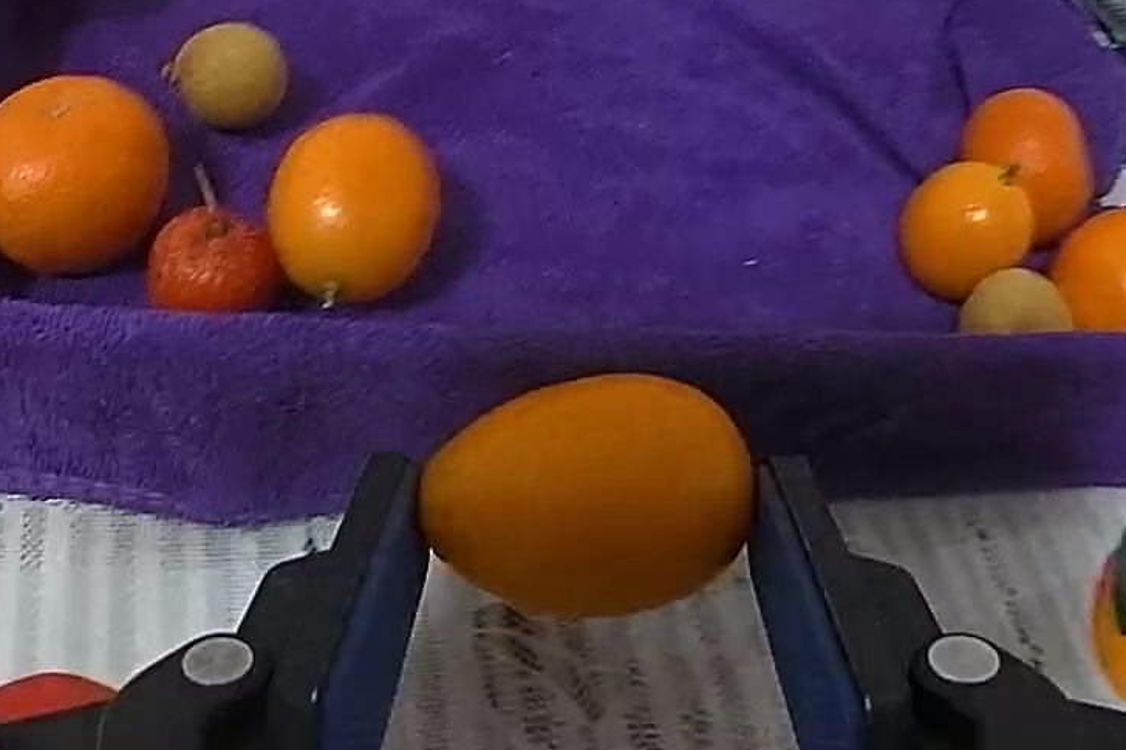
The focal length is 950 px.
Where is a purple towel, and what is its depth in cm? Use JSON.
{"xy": [682, 90], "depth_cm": 25.3}
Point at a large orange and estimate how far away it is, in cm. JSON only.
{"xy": [1027, 132], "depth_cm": 22.0}
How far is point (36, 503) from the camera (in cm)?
13.3
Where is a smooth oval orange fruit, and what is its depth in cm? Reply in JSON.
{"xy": [605, 494], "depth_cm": 10.5}
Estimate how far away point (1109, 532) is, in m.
0.180
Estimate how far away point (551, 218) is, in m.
0.205
